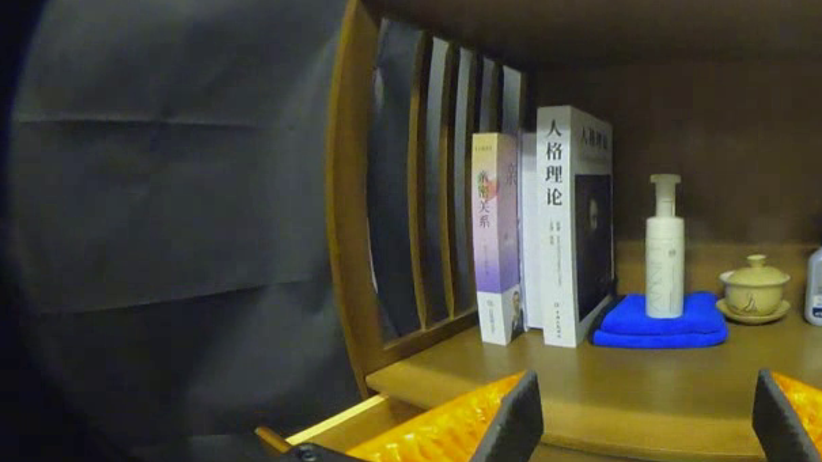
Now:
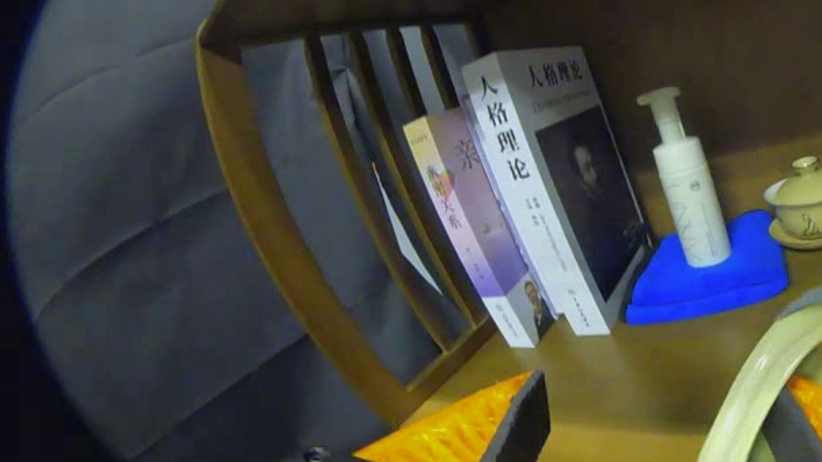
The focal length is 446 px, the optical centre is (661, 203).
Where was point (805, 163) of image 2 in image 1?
[756, 258]
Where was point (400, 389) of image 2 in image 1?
[378, 347]
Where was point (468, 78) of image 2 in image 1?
[541, 116]
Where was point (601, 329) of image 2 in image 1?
[569, 342]
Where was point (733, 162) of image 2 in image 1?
[697, 248]
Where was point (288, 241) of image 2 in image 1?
[351, 185]
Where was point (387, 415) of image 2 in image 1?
[363, 368]
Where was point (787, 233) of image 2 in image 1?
[730, 307]
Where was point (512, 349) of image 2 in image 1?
[484, 343]
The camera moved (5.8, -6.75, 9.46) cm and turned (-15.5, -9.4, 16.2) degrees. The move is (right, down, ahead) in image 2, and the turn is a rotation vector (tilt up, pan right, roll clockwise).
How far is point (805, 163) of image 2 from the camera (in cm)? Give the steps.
In image 1: (756, 258)
Lens distortion: too large to triangulate
Depth ≈ 39.6 cm
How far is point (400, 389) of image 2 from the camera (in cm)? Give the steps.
In image 1: (378, 347)
Lens distortion: too large to triangulate
Depth ≈ 28.5 cm
